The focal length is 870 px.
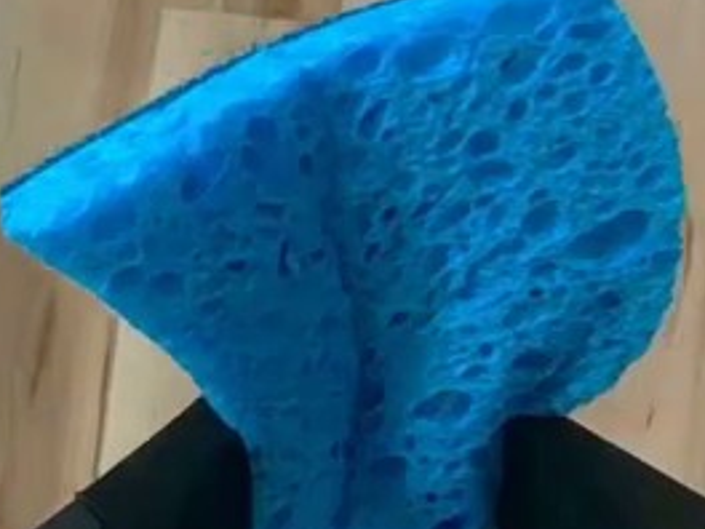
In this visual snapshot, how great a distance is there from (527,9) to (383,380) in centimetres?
4.0

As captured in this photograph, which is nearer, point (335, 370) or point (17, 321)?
point (335, 370)

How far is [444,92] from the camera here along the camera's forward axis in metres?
0.083

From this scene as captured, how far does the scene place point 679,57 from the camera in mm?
193

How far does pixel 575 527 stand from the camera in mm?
80

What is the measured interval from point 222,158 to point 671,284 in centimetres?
4.9

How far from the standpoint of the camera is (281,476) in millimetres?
93

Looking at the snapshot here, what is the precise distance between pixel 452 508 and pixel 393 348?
0.066 ft

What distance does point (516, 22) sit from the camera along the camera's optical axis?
0.082m

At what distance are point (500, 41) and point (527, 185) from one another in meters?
0.014

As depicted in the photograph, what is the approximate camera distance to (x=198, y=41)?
207 mm

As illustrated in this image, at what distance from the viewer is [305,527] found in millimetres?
96

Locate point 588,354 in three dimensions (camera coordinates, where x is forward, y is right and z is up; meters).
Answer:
(0.094, 0.025, -0.010)

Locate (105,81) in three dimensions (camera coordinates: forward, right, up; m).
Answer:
(0.210, -0.061, 0.045)

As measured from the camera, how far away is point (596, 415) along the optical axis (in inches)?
7.68

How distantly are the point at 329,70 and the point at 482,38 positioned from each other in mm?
15

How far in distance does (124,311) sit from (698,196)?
0.149 metres

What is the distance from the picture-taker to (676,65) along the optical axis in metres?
0.193

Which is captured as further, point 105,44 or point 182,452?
point 105,44

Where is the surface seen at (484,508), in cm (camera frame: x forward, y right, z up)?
(9.7, 1.5, -2.7)

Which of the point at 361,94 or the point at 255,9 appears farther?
the point at 255,9
